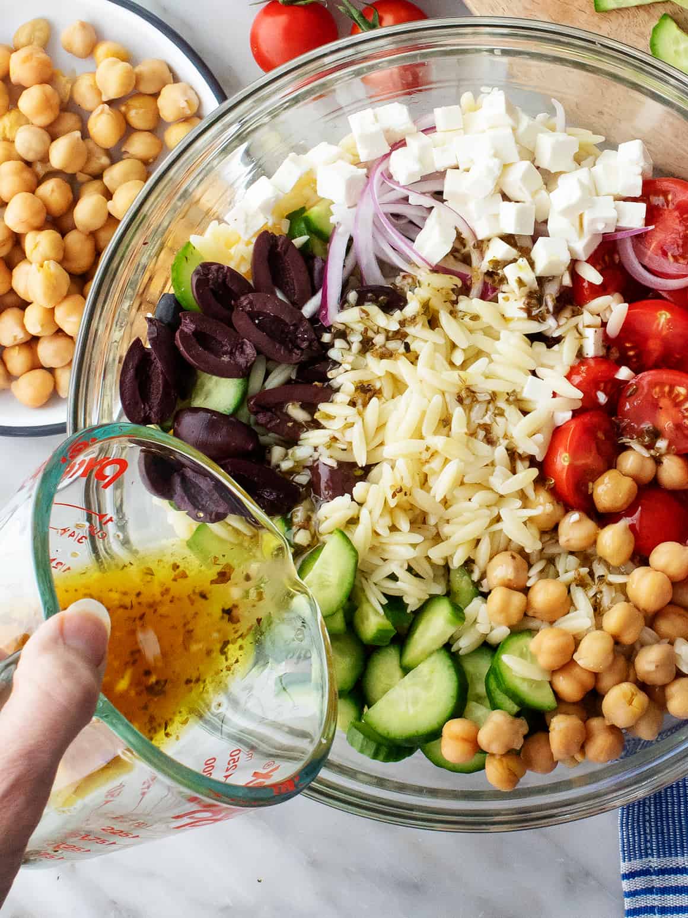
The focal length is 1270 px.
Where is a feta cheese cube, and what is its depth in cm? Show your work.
Location: (436, 236)
Edges: (428, 261), (445, 209)
Size in the image = sqrt((445 - 428)^2 + (261 - 209)^2) = 55 px
Physical size: about 1.6 cm
Depth = focal length * physical size / size in the image = 1270 * 1.6 / 55 = 36.9 cm
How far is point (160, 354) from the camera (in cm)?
36.7
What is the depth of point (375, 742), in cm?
36.2
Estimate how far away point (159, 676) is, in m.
0.307
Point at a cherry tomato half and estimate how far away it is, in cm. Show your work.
Location: (580, 456)
Edges: (565, 503), (596, 411)
Size in the image = sqrt((596 - 565)^2 + (503 - 411)^2) = 97 px
Physical size: about 2.8 cm
Depth = focal length * physical size / size in the image = 1270 * 2.8 / 97 = 36.7 cm
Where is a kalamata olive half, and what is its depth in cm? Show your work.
Location: (276, 329)
Edges: (236, 303), (318, 355)
Size in the image = sqrt((318 - 236)^2 + (355 - 303)^2) = 97 px
Physical size: about 2.8 cm
Depth = focal length * physical size / size in the image = 1270 * 2.8 / 97 = 36.7 cm
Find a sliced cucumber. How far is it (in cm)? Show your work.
Location: (420, 702)
Edges: (380, 735), (459, 667)
Size in the image = sqrt((459 - 380)^2 + (735 - 667)^2) = 104 px
Physical size: about 2.9 cm
Depth = focal length * physical size / size in the image = 1270 * 2.9 / 104 = 35.4 cm
